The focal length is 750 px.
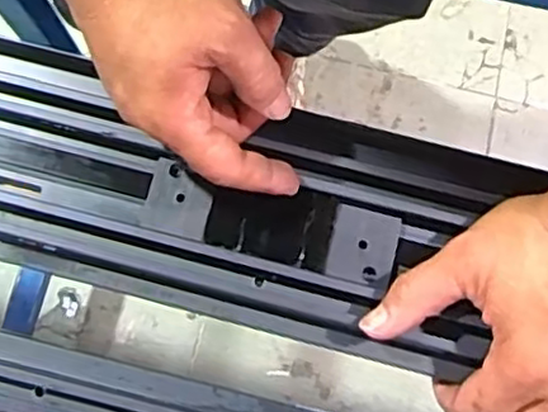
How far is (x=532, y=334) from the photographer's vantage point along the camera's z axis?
14.34 inches

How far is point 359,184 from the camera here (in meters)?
0.415

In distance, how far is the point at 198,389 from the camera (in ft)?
1.346

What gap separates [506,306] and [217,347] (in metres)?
0.904

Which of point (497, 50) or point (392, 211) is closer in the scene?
point (392, 211)

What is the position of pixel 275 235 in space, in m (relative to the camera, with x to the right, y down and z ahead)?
(0.001, 0.015, 0.413)

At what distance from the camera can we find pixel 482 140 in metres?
1.284

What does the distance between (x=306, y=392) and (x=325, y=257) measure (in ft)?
2.783

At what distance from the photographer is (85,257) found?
41.8cm

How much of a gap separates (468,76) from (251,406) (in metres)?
1.019

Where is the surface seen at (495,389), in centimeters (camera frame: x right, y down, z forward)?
(10.8, 8.8, 38.0)

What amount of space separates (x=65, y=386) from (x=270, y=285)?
4.75 inches

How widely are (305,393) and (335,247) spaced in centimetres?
84.9

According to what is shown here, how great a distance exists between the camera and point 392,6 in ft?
2.072

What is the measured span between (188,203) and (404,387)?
0.886 metres

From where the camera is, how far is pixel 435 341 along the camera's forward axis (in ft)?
1.332

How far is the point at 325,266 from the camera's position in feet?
1.363

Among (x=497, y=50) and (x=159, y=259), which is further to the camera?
(x=497, y=50)

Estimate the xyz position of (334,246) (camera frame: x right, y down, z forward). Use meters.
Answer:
(0.033, 0.021, 0.417)

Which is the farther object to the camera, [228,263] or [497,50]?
[497,50]

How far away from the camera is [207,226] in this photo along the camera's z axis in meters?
0.418
